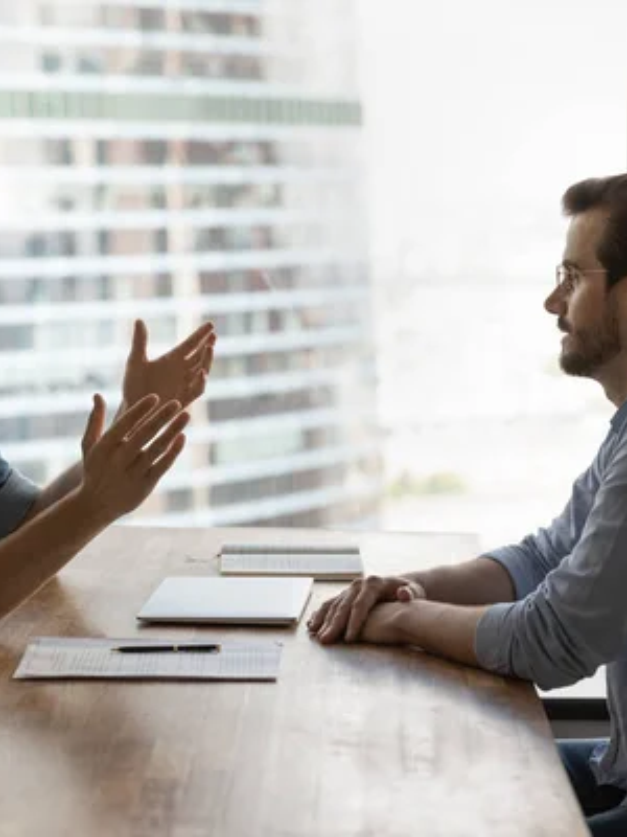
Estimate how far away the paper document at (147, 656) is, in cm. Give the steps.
Edge pixels: (20, 658), (280, 661)
Real size ≈ 31.7 cm
Size in pixels = √((280 - 20)² + (661 - 658)²) = 260 px
Focal length ≈ 1590 px
Distance = focal length · real size / size in pixels = 1590 · 31.7 / 260 = 193.9 cm
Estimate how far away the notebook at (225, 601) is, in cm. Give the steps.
Edge pixels: (147, 598), (307, 602)
Real size ≈ 22.7 cm
Size in pixels = √((307 - 147)² + (602 - 598)²) = 160 px
Distance = focal length · real size / size in pixels = 1590 · 22.7 / 160 = 225.6 cm
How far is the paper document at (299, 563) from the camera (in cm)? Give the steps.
Edge pixels: (218, 562), (363, 565)
Real size ≈ 23.1 cm
Size in pixels = √((363 - 218)² + (565 - 562)²) = 145 px
Distance = focal length · real size / size in pixels = 1590 · 23.1 / 145 = 253.3 cm
